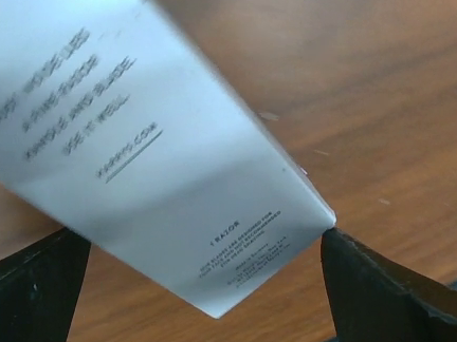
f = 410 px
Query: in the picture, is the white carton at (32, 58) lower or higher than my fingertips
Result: In the picture, the white carton at (32, 58) appears higher than the fingertips.
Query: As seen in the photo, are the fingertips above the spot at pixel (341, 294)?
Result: Yes.
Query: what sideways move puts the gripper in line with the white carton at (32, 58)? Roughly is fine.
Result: Best guess: 3cm to the left.
